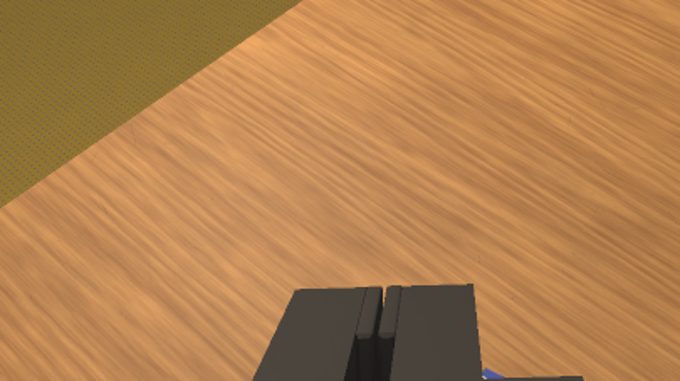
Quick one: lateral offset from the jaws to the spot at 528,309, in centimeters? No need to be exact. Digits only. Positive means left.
-4
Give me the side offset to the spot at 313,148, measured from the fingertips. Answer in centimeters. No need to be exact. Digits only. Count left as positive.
+5
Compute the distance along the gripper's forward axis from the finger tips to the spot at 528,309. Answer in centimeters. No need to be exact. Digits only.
21
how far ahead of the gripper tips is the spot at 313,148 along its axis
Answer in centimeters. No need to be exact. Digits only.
28
